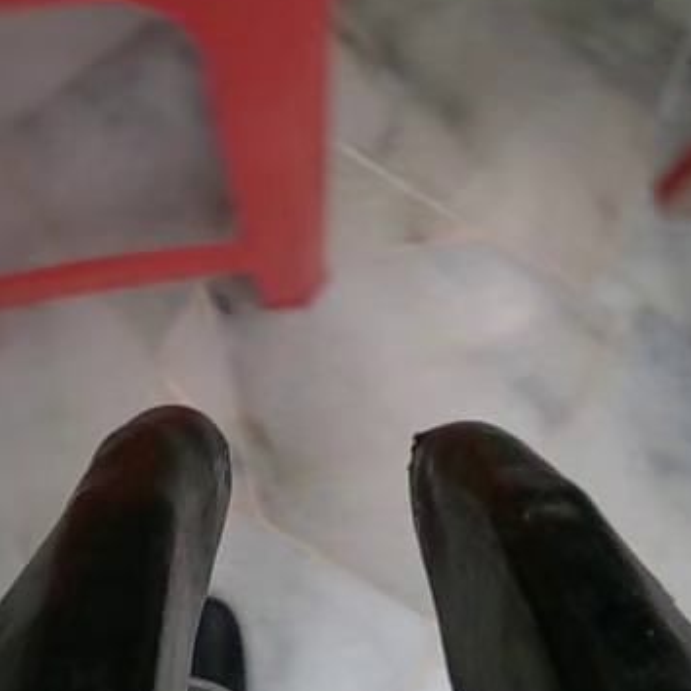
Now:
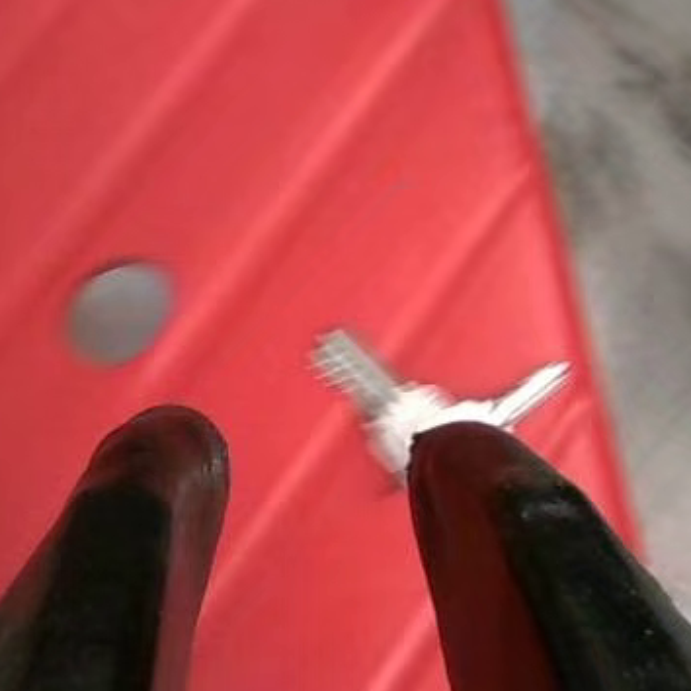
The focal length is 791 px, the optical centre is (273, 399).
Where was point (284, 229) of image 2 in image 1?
out of view
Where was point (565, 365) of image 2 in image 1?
out of view
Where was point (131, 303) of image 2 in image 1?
out of view
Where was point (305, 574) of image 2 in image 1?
out of view
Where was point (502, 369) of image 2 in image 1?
out of view
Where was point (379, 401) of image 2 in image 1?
out of view
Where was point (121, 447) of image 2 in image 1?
on the gripper
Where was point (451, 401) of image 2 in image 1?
out of view
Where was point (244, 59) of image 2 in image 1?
out of view
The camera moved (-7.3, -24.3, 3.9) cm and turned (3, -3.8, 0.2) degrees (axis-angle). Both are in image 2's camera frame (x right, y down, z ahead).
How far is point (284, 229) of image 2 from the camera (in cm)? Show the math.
In image 1: out of view, so can't triangulate
Depth ≈ 23.7 cm
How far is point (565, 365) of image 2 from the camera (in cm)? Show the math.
In image 1: out of view, so can't triangulate
Depth ≈ 22.5 cm
